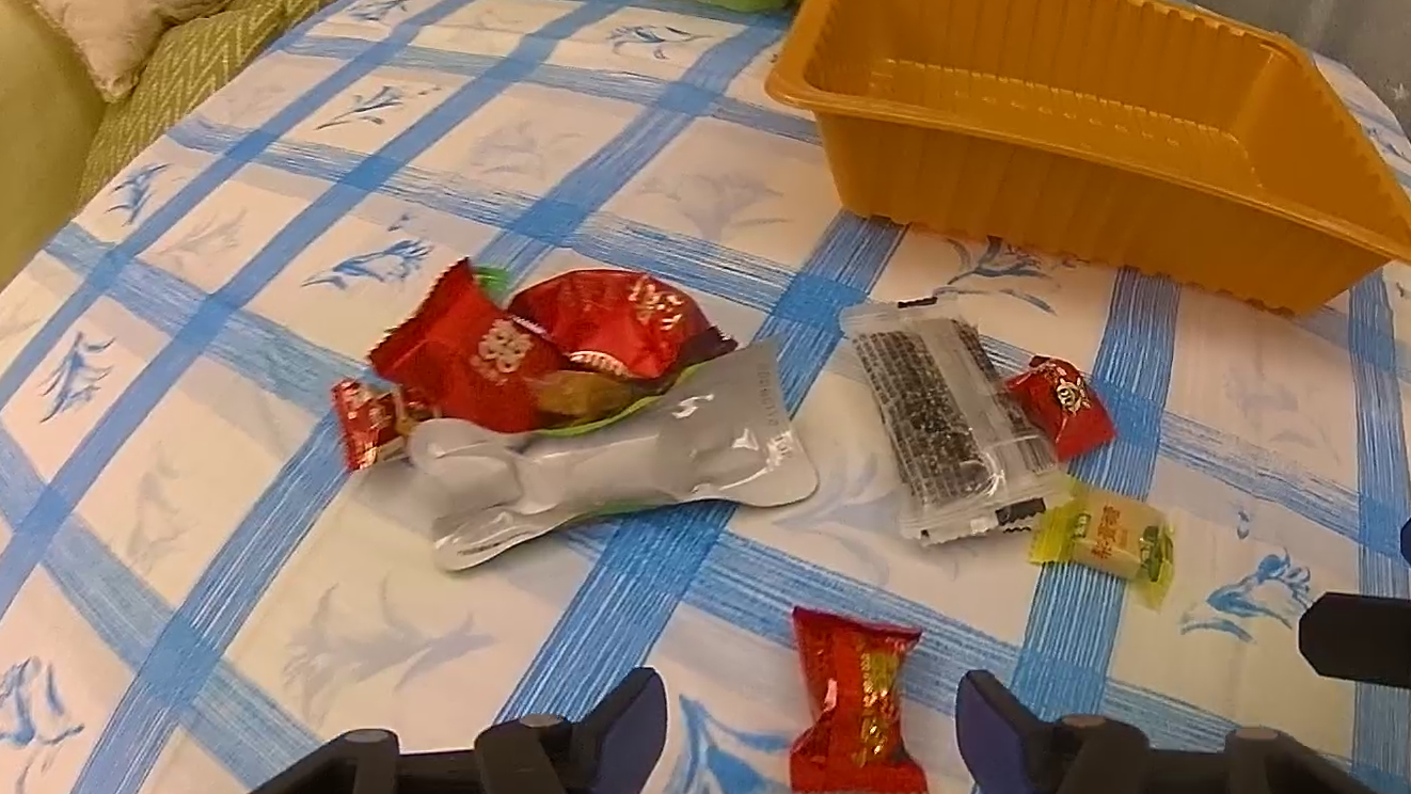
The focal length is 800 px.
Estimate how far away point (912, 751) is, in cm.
19.5
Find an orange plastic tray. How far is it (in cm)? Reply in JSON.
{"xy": [1031, 107], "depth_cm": 38.0}
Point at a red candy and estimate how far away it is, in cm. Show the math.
Pixel: (853, 747)
Edges: (857, 792), (860, 622)
Apparent size = √((860 − 857)² + (792 − 622)²) = 170 px
Physical size ≈ 4.2 cm
Distance from the camera = focal length × physical size ÷ apparent size = 800 × 4.2 ÷ 170 = 19.8 cm
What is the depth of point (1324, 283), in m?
0.276
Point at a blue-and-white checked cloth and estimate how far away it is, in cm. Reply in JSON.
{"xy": [194, 603], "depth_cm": 19.9}
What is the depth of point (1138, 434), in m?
0.260
